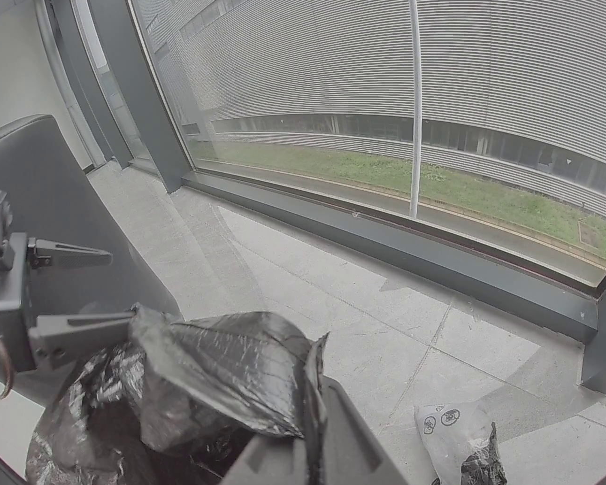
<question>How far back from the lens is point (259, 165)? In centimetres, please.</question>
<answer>About 73 centimetres.</answer>
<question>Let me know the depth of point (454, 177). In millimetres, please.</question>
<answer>It's about 374 millimetres away.</answer>
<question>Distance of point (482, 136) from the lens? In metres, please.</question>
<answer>Close to 0.31 metres.</answer>
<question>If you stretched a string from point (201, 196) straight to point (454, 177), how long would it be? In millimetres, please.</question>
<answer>roughly 846 millimetres</answer>
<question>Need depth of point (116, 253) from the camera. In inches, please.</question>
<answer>Estimated at 12 inches.</answer>
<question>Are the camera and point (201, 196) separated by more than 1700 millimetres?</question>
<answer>No.</answer>
